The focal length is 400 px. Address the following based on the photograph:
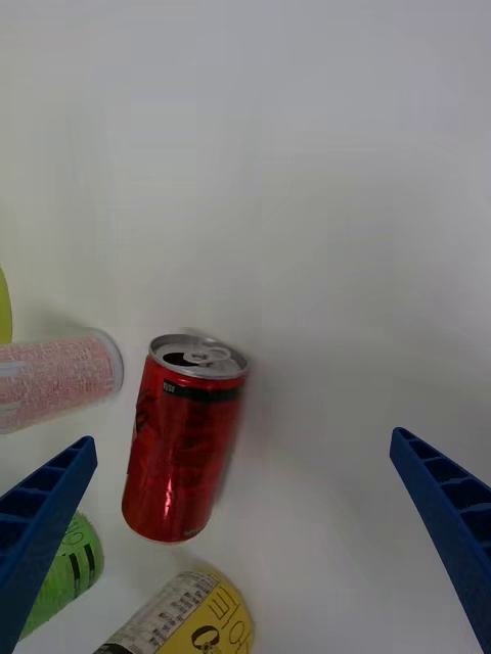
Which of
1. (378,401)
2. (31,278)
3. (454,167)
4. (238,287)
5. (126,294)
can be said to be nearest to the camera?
(454,167)

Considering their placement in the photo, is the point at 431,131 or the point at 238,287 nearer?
the point at 431,131

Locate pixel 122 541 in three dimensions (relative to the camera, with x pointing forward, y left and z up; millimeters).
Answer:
(305, 93, -164)

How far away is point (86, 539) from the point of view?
31.4 cm

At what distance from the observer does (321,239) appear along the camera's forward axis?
0.20 m

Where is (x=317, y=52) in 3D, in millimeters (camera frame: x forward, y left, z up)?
(186, -34, 129)

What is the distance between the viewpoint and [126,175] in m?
0.26

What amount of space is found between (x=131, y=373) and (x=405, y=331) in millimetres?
183

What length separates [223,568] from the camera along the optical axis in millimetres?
252

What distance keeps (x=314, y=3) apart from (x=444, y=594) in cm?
27.9

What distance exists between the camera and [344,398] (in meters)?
0.20

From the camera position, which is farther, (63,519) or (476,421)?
(476,421)

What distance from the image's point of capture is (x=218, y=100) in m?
0.22

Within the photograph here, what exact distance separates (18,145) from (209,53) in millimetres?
196

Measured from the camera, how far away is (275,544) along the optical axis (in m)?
0.23

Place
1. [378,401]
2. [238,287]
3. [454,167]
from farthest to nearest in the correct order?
[238,287] > [378,401] > [454,167]

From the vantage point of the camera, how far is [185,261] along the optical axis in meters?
0.24

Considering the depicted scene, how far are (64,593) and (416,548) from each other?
10.15 inches

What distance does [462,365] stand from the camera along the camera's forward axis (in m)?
0.17

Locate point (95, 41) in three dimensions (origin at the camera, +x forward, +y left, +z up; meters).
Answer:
(0.263, 0.098, 0.190)

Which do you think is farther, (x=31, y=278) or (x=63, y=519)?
(x=31, y=278)

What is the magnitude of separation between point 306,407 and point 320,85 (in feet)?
0.52

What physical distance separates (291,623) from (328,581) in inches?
1.67
